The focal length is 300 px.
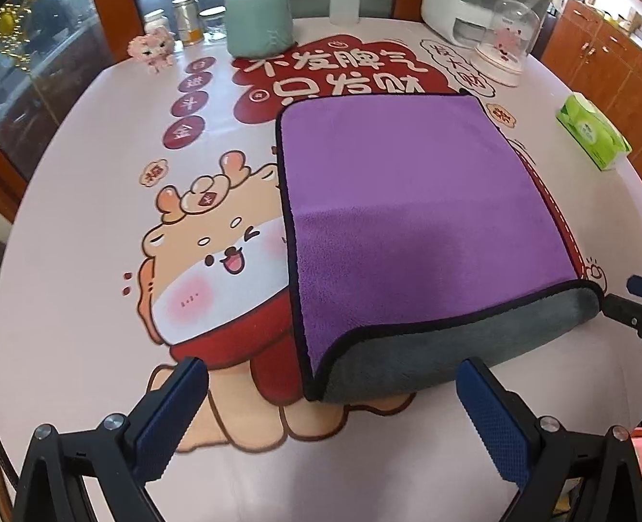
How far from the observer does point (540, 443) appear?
52mm

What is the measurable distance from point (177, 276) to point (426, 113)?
332 mm

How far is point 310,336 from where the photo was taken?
20.4cm

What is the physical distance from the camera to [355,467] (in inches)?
6.54

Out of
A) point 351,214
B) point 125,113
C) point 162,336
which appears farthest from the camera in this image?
point 125,113

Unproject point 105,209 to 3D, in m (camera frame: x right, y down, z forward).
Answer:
(-0.237, -0.060, 0.261)

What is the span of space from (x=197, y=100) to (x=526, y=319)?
455 mm

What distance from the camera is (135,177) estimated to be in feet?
0.914

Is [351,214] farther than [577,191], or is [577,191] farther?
[577,191]

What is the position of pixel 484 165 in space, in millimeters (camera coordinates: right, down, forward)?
(182, -109, 285)

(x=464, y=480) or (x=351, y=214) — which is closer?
(x=464, y=480)

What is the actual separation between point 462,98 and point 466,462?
0.431 meters

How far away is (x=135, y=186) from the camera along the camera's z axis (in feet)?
0.894

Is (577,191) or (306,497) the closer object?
(306,497)

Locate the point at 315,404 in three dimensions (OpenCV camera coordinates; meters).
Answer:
(-0.004, 0.098, 0.186)

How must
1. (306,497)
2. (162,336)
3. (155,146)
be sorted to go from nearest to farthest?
(306,497)
(162,336)
(155,146)

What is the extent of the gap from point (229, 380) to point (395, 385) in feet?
0.378

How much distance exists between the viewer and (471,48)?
1.530ft

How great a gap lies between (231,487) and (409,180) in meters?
0.301

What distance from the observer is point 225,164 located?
282mm

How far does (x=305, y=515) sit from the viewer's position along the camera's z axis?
0.149 metres

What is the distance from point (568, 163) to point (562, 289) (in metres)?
0.258

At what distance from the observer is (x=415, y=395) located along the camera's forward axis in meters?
0.188
